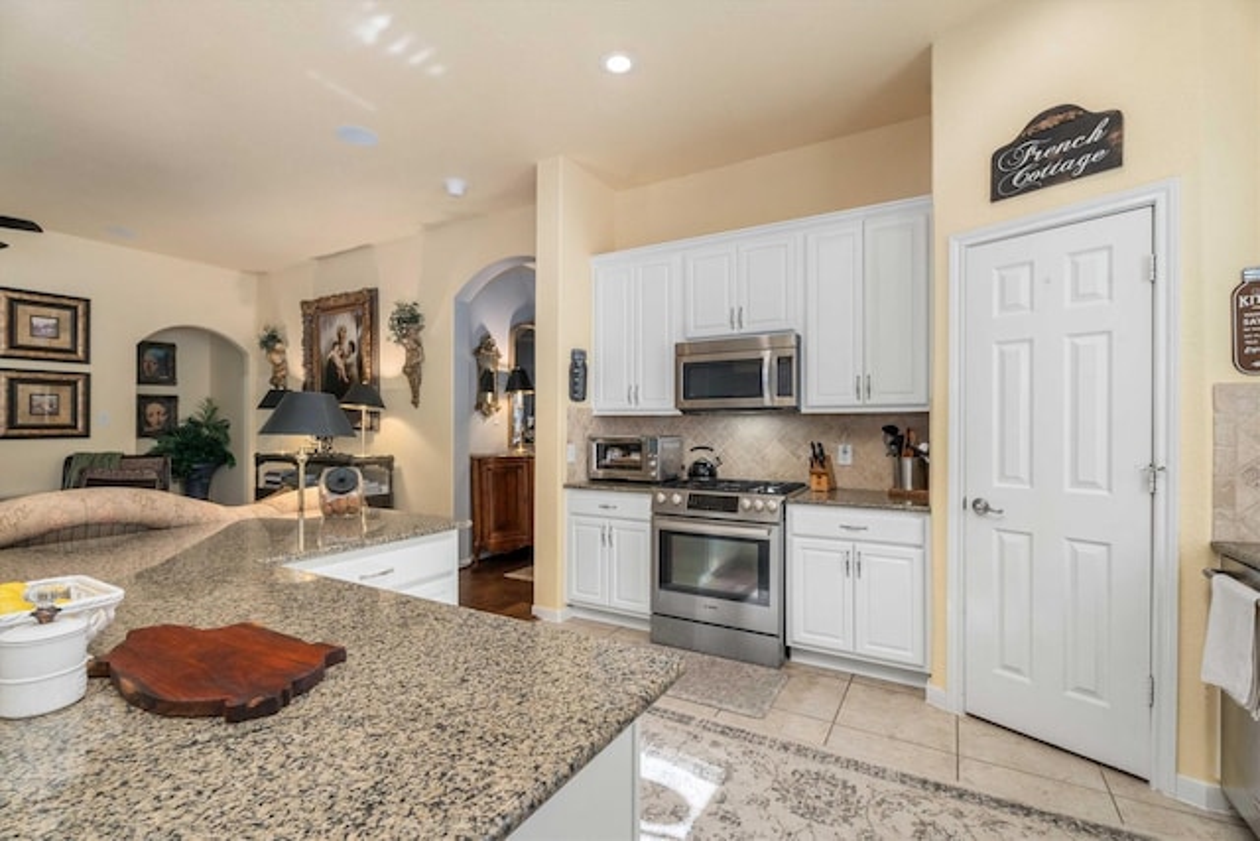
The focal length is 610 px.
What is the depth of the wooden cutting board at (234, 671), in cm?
93.8
